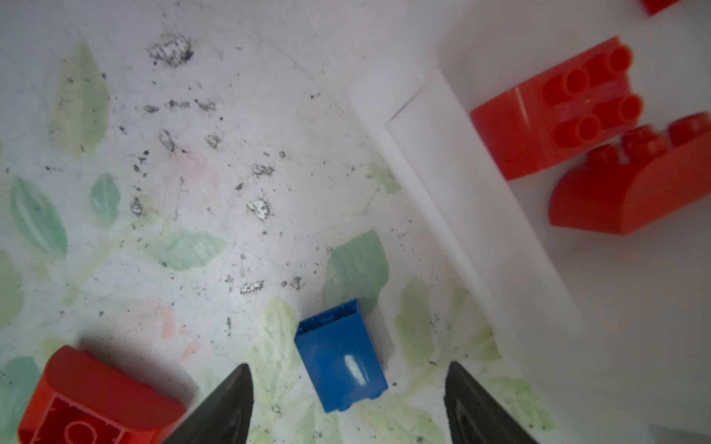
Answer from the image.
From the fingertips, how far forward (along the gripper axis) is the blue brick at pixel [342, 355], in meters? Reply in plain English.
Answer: The forward offset of the blue brick at pixel [342, 355] from the gripper's fingertips along the approach axis is 0.018 m.
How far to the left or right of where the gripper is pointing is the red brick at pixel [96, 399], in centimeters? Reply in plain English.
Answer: The arm's lateral step to align the jaws with the red brick at pixel [96, 399] is 11.6 cm left.
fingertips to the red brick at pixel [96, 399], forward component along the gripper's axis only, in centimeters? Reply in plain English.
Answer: The gripper's remaining advance to be level with the red brick at pixel [96, 399] is 0.5 cm.
